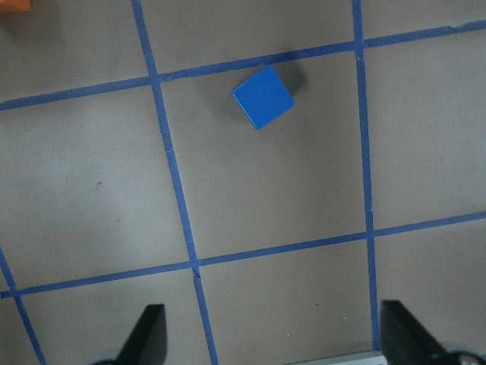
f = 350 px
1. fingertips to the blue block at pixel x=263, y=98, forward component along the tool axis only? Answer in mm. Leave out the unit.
222
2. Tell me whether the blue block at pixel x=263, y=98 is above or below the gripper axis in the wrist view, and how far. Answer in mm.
up: 121
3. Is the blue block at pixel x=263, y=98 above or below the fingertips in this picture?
above
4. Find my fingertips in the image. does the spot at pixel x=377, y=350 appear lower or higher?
lower
